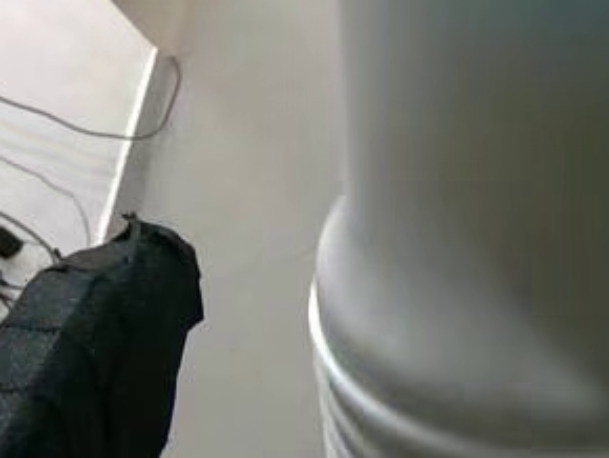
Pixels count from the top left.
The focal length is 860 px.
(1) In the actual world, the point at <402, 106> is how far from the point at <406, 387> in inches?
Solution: Roughly 1.0 inches
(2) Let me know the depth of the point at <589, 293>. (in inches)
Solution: Roughly 2.7 inches
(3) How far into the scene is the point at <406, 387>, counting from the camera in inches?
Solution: Roughly 3.0 inches
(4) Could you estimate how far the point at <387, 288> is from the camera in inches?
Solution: Roughly 3.0 inches
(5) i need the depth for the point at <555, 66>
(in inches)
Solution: Roughly 2.4 inches
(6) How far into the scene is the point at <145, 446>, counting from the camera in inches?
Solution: Roughly 3.5 inches
